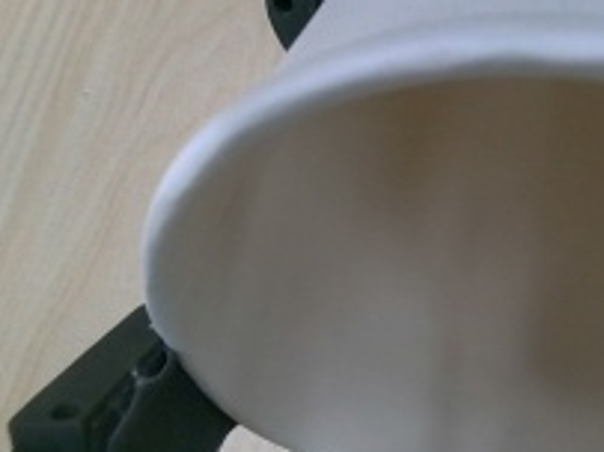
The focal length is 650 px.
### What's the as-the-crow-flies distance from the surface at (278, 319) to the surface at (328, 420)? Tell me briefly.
About 17 millimetres, straight-line.

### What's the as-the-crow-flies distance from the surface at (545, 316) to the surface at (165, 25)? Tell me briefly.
About 193 millimetres, straight-line.

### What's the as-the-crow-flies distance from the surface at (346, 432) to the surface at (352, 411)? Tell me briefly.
About 3 millimetres, straight-line.

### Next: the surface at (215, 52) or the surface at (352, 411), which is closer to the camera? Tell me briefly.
It looks like the surface at (352, 411) is nearer.

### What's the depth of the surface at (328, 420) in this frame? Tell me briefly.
Maybe 93 millimetres.

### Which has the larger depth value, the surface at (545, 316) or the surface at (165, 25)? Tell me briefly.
The surface at (165, 25) is further.

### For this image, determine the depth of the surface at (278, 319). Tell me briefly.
The camera is 90 millimetres from the surface at (278, 319).

